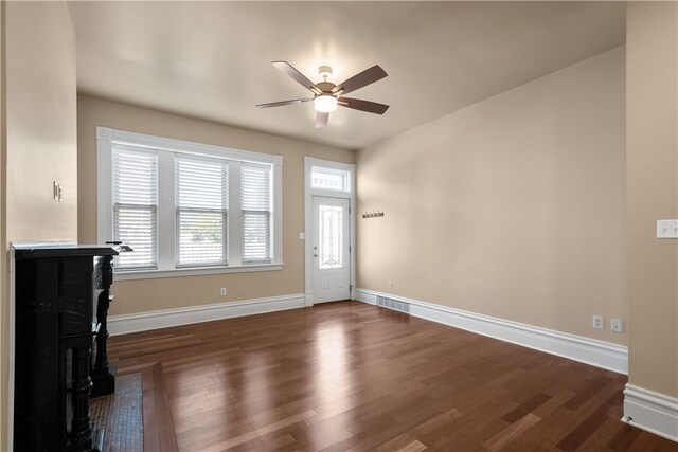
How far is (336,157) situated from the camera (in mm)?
6227

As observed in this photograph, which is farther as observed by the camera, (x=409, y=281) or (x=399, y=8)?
(x=409, y=281)

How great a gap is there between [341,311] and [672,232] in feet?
13.6

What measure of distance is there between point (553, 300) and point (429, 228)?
1894 mm

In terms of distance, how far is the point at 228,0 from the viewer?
2.37 metres

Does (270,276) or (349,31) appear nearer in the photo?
(349,31)

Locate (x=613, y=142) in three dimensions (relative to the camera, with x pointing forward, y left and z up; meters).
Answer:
(3.04, -2.61, 0.79)

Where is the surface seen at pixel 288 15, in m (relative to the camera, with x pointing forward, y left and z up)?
(2.55, 0.40, 1.68)

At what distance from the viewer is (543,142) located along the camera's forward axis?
356 centimetres

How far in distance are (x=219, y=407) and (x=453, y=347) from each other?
2.53 m

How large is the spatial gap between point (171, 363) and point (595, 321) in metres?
4.23

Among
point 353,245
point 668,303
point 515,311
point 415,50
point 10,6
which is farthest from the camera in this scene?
point 353,245

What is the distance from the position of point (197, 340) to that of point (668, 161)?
4.68m

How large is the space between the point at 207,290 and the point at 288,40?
3.63 meters

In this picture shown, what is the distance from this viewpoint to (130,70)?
11.0 feet

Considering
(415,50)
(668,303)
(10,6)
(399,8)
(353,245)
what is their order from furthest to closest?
(353,245) → (415,50) → (399,8) → (668,303) → (10,6)

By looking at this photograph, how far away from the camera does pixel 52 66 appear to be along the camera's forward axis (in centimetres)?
210

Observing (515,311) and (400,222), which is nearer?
(515,311)

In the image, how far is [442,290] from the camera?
4691mm

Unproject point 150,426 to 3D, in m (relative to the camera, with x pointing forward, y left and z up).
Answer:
(2.19, 1.28, -1.37)

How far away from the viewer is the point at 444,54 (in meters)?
3.10

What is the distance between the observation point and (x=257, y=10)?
248cm

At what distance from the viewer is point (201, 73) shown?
341 centimetres
